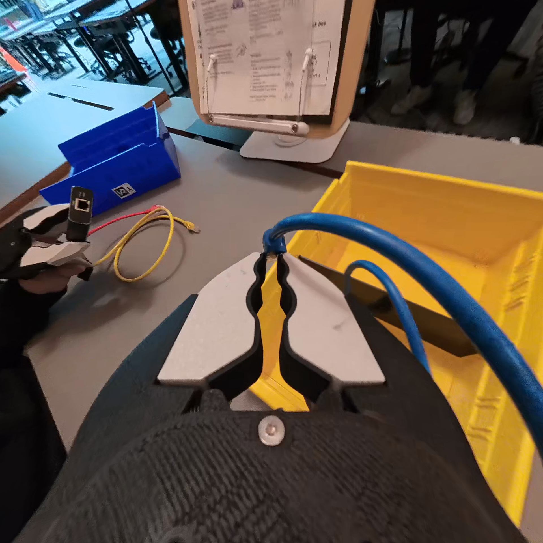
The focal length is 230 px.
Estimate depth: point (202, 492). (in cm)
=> 4.1
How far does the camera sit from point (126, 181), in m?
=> 0.525
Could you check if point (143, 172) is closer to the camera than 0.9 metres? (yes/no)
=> Yes
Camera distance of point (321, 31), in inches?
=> 11.8
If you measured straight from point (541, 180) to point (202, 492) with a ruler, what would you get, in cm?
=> 52.1
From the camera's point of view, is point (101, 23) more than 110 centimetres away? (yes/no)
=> Yes
